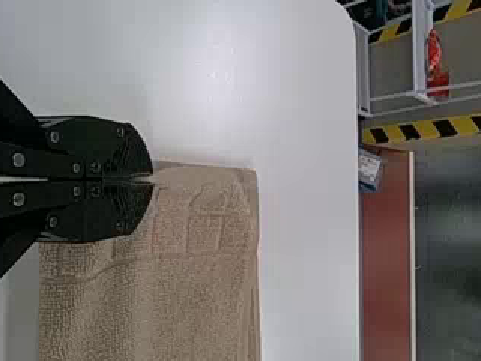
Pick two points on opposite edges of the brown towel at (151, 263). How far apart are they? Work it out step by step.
Actual span ≈ 16.1 cm
Edge pixels: (41, 263), (256, 263)
Apparent span = 256 − 41 = 215 px
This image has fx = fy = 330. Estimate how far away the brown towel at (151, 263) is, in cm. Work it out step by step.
Depth = focal length × actual span / apparent span = 330 × 16.1 / 215 = 24.7 cm
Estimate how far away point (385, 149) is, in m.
2.443
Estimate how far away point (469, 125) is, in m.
1.684
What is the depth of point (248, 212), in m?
0.281
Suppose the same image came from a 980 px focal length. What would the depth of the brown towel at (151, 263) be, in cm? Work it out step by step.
Depth = focal length × actual span / apparent span = 980 × 16.1 / 215 = 73.4 cm
